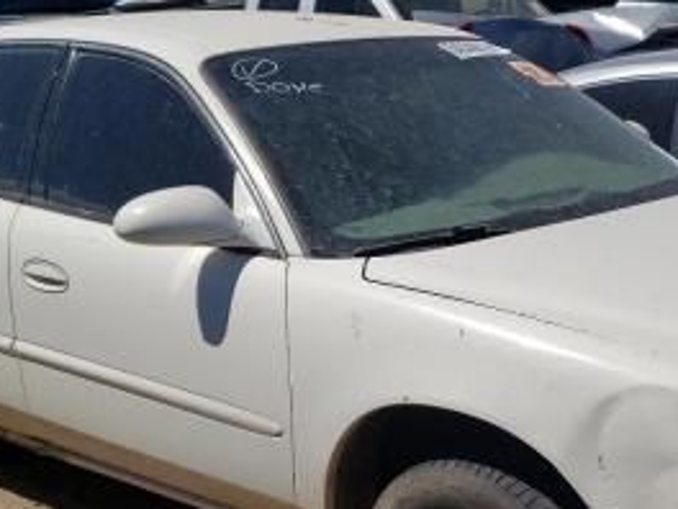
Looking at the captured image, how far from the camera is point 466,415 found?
3050mm

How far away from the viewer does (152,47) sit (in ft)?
13.3

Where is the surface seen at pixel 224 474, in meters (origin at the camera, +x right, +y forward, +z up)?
(-0.29, 3.65, -0.55)

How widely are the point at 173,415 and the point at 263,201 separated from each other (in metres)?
0.62

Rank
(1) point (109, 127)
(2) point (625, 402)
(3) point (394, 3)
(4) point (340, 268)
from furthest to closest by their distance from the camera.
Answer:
1. (3) point (394, 3)
2. (1) point (109, 127)
3. (4) point (340, 268)
4. (2) point (625, 402)

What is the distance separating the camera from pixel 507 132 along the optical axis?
13.2 ft

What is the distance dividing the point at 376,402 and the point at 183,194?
2.29 ft

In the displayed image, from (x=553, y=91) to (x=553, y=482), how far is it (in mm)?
1687

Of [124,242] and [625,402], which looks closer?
[625,402]

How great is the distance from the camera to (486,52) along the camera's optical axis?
4410 millimetres

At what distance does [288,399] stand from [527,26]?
8.08 m

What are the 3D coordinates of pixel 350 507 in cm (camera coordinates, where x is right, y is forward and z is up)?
(3, 344, -61)

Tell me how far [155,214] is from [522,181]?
1.00m

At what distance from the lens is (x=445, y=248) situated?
11.2ft

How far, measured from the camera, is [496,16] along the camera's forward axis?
11621 millimetres

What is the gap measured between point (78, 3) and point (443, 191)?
12.0 m

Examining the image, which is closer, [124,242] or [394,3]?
[124,242]

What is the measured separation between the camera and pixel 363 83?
3978mm

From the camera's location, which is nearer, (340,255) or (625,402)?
(625,402)

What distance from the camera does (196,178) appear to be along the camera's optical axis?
3.76 meters

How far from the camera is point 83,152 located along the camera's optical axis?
13.5 ft

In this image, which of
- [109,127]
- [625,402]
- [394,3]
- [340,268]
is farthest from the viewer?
[394,3]

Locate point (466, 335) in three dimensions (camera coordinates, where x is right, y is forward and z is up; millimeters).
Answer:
(270, 3054, -171)
